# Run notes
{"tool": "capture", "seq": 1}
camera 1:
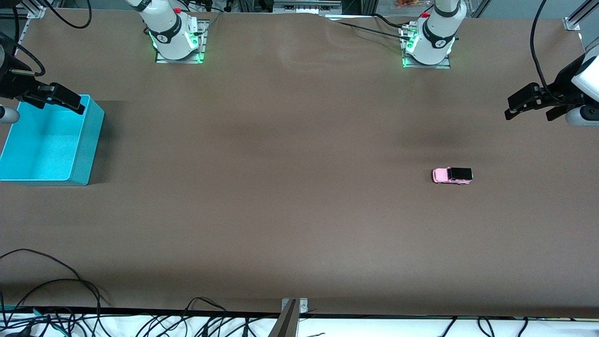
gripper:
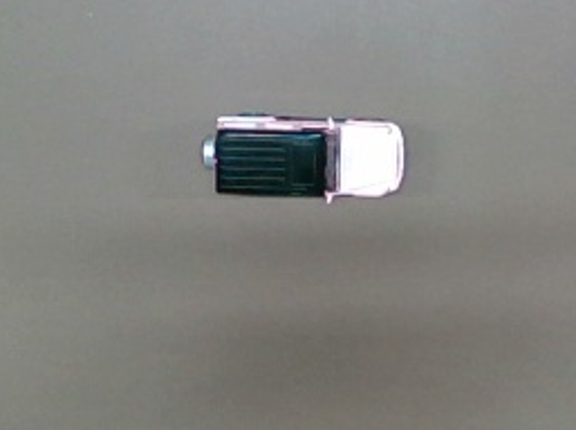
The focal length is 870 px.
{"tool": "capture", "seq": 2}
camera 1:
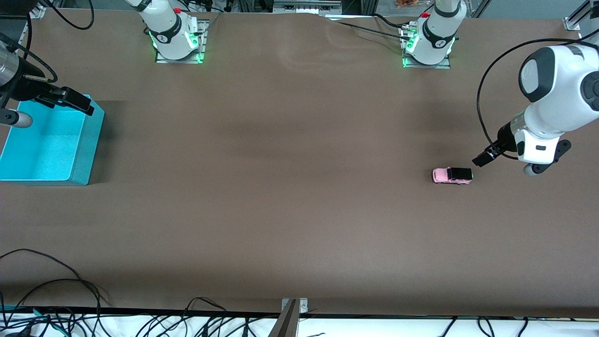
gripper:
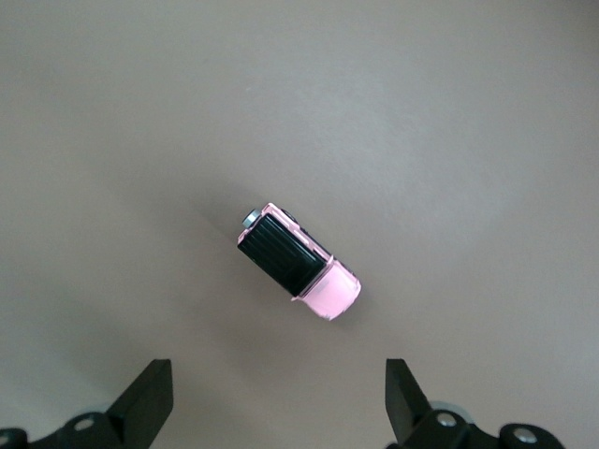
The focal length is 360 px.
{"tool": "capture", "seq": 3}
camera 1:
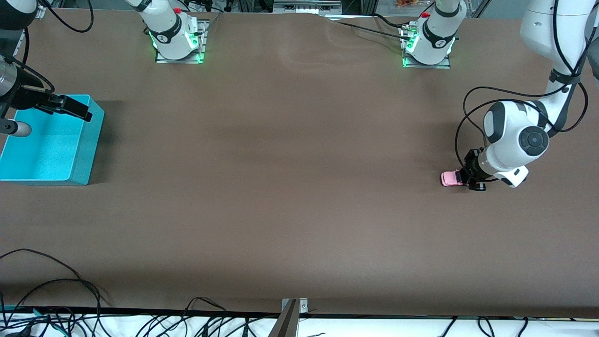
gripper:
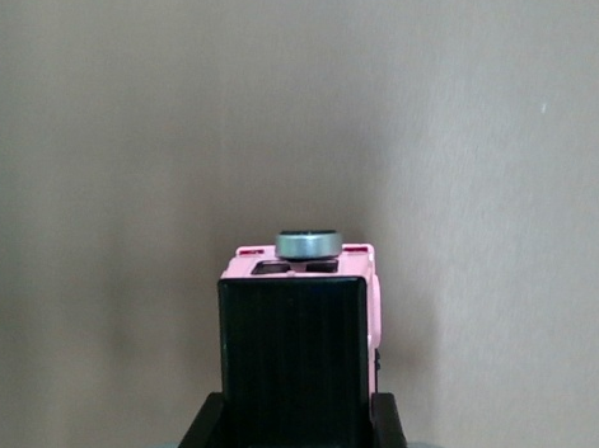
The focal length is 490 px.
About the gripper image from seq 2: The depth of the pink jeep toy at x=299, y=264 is 32.6 cm.
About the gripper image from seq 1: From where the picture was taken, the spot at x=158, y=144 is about 62.3 cm away.
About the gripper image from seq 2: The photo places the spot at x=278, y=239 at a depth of 32.3 cm.
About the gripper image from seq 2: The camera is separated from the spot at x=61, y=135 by 36.1 cm.
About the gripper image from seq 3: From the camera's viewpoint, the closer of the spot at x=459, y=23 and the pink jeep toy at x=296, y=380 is the pink jeep toy at x=296, y=380.
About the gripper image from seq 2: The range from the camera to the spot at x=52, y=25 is 34.7 cm.
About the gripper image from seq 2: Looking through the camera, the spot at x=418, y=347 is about 37.7 cm away.
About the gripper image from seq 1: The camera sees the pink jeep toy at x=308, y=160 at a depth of 56.9 cm.
